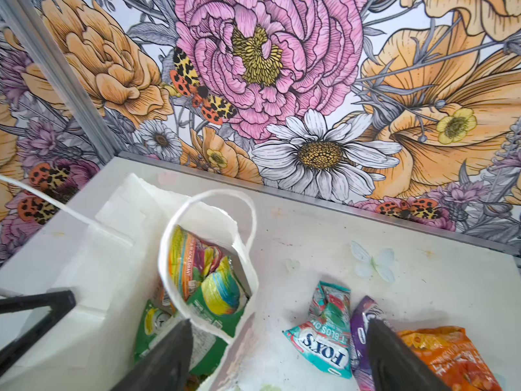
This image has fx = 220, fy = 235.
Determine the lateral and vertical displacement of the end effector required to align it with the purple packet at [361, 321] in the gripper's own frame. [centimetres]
Right 14.9 centimetres; down 25.7 centimetres.
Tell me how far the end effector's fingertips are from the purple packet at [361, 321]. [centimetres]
35.7 centimetres.
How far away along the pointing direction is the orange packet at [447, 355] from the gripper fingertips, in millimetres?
150 millimetres.
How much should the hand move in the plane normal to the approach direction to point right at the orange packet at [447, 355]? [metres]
Right 0.276 metres; down 0.272 metres.
